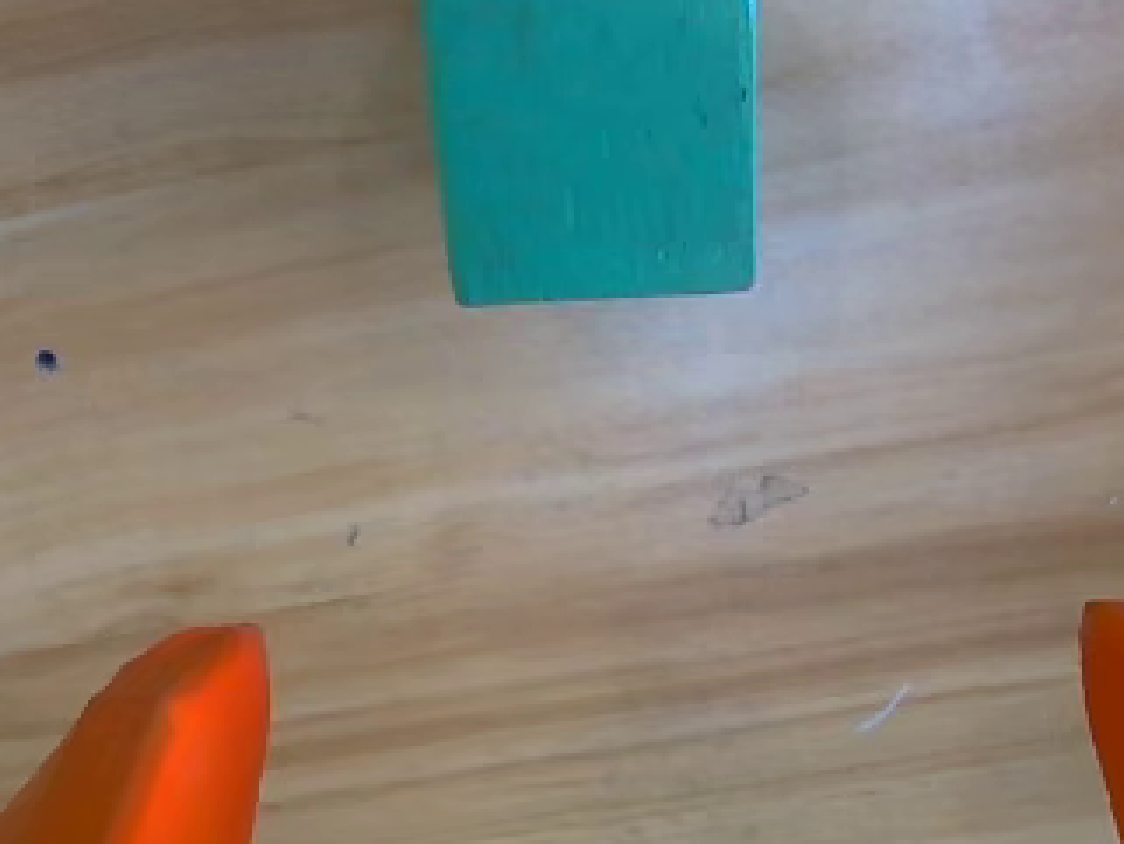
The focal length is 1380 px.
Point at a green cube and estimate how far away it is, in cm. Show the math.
Pixel: (590, 120)
Edge pixels: (434, 125), (759, 107)
Size in the image = sqrt((759 - 434)**2 + (125 - 107)**2) = 325 px
True size ~ 4.0 cm
Depth = focal length * true size / size in the image = 1380 * 4.0 / 325 = 17.0 cm
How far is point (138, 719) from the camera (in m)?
0.114
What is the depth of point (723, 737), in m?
0.269
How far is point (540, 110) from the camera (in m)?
0.168
